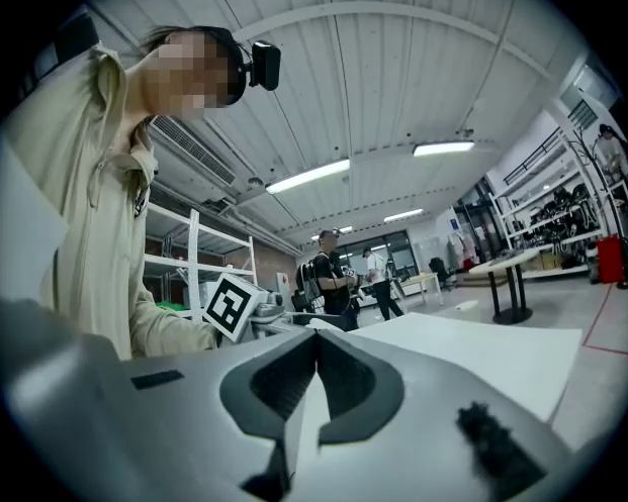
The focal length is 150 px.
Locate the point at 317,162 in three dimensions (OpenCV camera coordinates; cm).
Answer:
(4.1, -135.0, 212.6)

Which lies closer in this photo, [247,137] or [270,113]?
[270,113]

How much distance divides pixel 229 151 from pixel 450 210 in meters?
6.613

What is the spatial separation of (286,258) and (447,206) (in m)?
5.795

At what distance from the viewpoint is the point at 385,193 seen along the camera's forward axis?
3.234 meters

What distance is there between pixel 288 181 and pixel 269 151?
0.505m

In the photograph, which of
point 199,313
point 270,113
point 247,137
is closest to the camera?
point 199,313

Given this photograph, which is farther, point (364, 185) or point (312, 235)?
point (312, 235)

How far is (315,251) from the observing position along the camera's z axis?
466.5 centimetres

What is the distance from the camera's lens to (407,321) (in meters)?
0.670

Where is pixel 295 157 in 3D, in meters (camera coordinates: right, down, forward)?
(-0.263, -1.333, 1.963)

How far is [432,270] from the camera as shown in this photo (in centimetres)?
403.1

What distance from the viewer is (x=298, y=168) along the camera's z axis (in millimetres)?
2177

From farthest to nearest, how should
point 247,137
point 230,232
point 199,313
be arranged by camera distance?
1. point 230,232
2. point 247,137
3. point 199,313

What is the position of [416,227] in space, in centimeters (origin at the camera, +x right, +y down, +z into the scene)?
(336.9, -77.4, 445.1)

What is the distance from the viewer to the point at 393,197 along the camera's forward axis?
3.452 metres

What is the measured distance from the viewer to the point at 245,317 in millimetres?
173

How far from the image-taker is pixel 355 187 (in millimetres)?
2872

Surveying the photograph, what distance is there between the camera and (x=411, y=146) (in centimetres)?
189.0

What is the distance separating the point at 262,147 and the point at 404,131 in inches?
78.12

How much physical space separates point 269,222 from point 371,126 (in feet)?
9.397

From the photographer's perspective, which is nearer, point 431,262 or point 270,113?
point 270,113

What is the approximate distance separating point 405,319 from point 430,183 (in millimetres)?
3804
